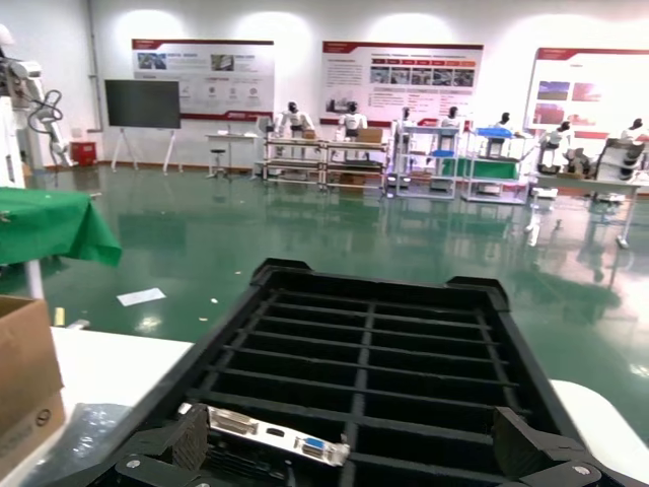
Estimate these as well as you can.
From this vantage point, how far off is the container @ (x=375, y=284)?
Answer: 54.8 cm
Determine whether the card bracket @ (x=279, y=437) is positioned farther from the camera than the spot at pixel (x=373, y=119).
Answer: no
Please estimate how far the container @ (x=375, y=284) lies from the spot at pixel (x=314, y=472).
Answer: 29.5 cm
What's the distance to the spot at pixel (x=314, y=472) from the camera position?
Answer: 28.5 cm
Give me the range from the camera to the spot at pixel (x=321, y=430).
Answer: 33.1 cm
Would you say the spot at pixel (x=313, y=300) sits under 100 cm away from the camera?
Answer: yes
